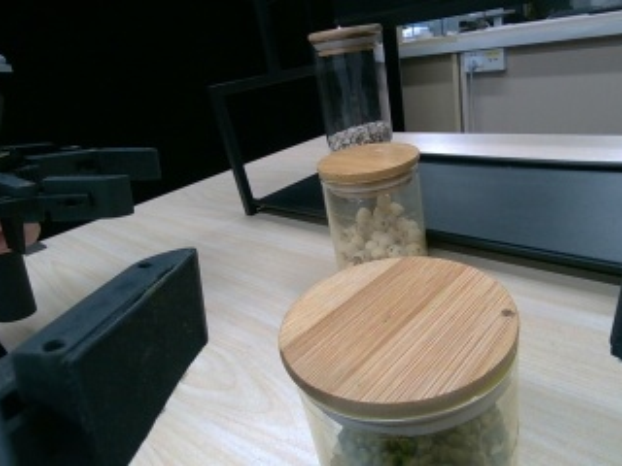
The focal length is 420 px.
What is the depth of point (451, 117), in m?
2.389
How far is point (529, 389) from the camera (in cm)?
22.3
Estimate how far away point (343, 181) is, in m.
0.283
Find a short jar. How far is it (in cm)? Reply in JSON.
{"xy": [374, 204], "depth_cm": 28.7}
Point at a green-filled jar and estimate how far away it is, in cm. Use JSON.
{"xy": [399, 340], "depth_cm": 12.5}
